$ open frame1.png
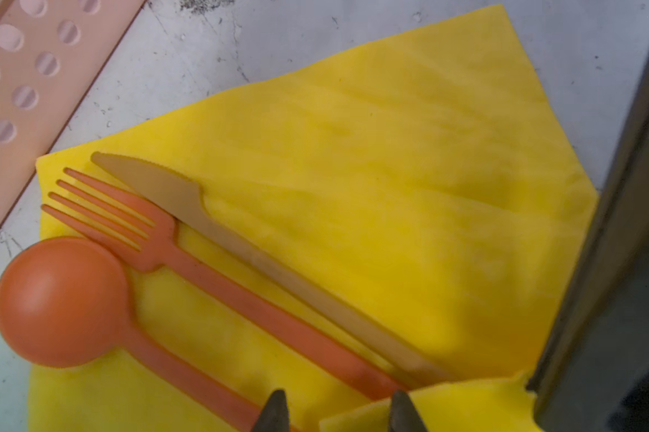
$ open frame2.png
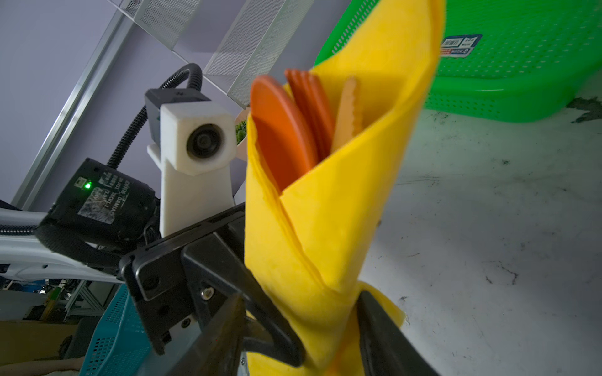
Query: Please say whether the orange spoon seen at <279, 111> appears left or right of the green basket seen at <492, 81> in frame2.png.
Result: left
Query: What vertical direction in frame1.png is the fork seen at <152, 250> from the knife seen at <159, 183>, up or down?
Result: down
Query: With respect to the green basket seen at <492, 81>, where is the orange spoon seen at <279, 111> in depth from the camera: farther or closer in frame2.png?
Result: closer
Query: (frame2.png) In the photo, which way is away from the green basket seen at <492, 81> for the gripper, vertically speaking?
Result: down
